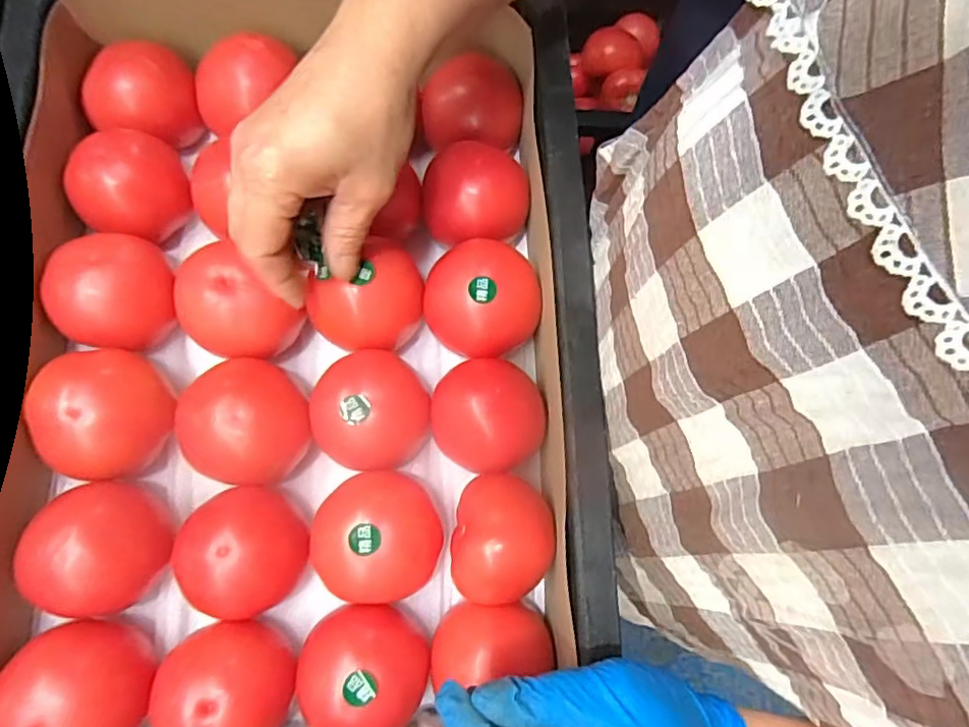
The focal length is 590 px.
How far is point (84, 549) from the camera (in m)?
0.28
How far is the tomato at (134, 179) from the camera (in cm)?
36.3
